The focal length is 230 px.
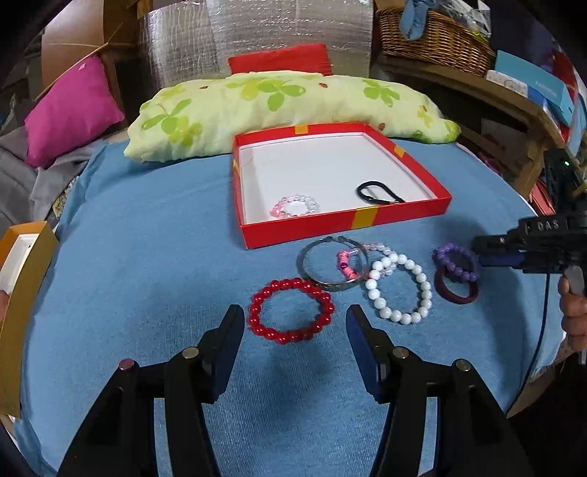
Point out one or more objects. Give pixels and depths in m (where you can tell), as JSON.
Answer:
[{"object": "red bead bracelet", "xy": [292, 310]}, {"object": "magenta cushion", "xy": [70, 110]}, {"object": "red box", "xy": [367, 218], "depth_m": 0.228}, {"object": "green clover pillow", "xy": [279, 106], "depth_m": 0.353}, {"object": "maroon hair tie", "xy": [455, 290]}, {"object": "metal bangle", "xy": [332, 268]}]

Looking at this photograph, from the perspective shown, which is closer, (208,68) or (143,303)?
(143,303)

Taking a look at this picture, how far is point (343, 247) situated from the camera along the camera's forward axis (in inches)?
8.78

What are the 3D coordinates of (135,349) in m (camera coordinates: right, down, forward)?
(-0.141, 0.088, 0.152)

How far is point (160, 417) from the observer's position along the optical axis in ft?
0.387

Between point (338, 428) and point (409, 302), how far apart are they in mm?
121

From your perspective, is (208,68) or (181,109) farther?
(208,68)

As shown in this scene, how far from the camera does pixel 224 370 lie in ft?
0.253

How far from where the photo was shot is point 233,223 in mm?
253

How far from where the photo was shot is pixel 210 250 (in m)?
0.226

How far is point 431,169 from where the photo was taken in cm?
34.9

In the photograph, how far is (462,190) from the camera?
1.000 ft

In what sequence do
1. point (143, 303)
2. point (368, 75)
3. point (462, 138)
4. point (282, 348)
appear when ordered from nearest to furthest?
point (282, 348) → point (143, 303) → point (462, 138) → point (368, 75)

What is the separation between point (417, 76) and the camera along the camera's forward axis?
1.893 feet

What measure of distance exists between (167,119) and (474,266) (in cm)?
52.8

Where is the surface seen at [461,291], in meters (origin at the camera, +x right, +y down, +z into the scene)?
(0.170, 0.040, 0.178)

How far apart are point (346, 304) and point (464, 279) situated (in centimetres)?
12.8

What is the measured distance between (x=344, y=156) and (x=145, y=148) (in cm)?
36.7
